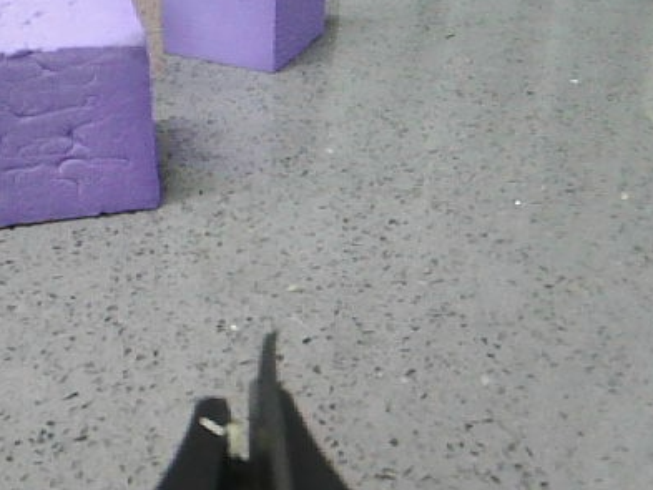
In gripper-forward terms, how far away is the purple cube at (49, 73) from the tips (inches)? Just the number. 5.7
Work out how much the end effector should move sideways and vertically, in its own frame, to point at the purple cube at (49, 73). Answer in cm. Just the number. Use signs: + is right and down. -5.8, -3.0
